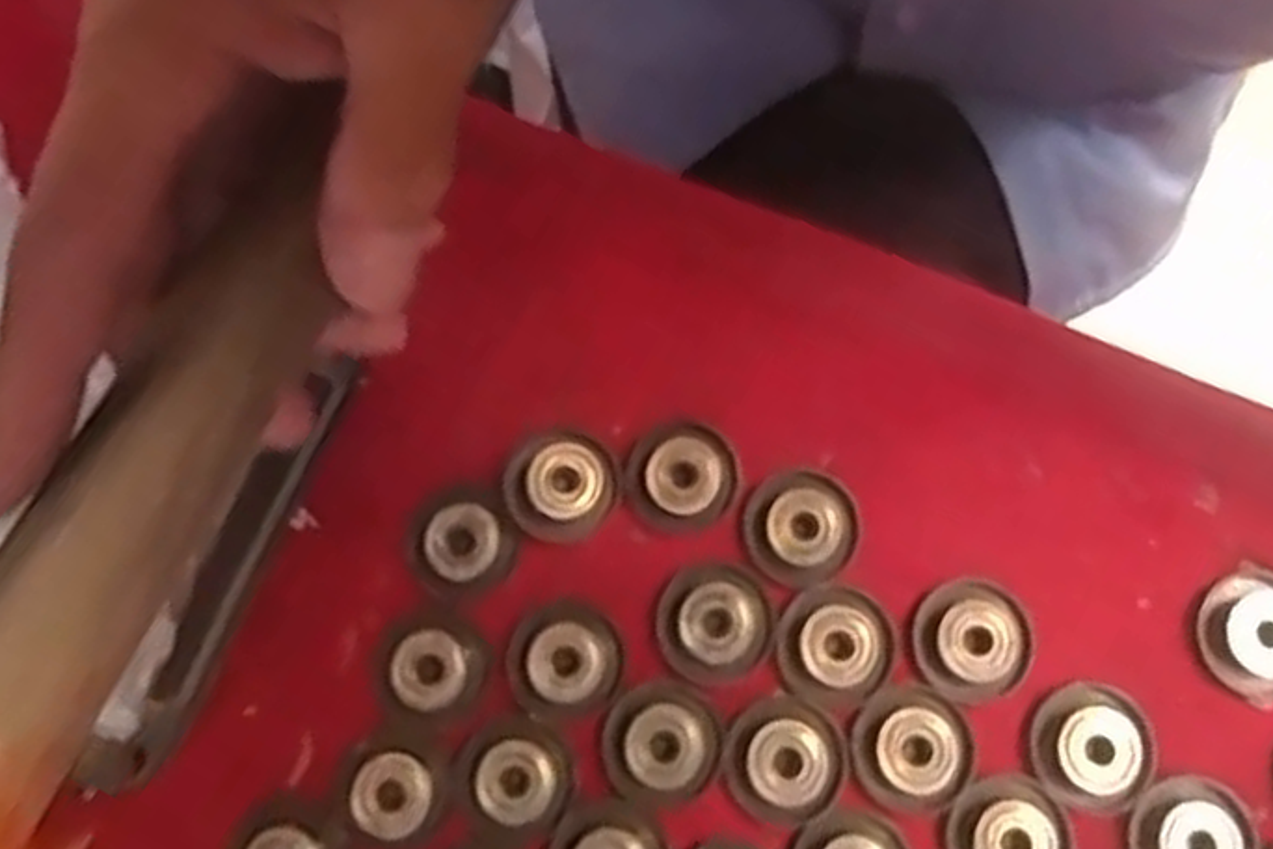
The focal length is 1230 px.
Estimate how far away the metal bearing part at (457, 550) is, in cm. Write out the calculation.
Opposite edges: (463, 487), (463, 599)
Real size ~ 3.3 cm
Apparent size = 599 - 487 = 112 px
Distance from the camera = focal length * real size / apparent size = 1230 * 3.3 / 112 = 36.2 cm
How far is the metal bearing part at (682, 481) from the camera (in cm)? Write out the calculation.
Opposite edges: (625, 473), (739, 473)
Real size ~ 3.3 cm
Apparent size = 739 - 625 = 114 px
Distance from the camera = focal length * real size / apparent size = 1230 * 3.3 / 114 = 35.6 cm
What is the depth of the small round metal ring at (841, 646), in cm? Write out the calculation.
Opposite edges: (833, 585), (833, 706)
Real size ~ 3.4 cm
Apparent size = 706 - 585 = 121 px
Distance from the camera = focal length * real size / apparent size = 1230 * 3.4 / 121 = 34.6 cm
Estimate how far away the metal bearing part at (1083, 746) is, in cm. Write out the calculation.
Opposite edges: (1090, 685), (1090, 810)
Real size ~ 3.4 cm
Apparent size = 810 - 685 = 125 px
Distance from the camera = focal length * real size / apparent size = 1230 * 3.4 / 125 = 33.5 cm
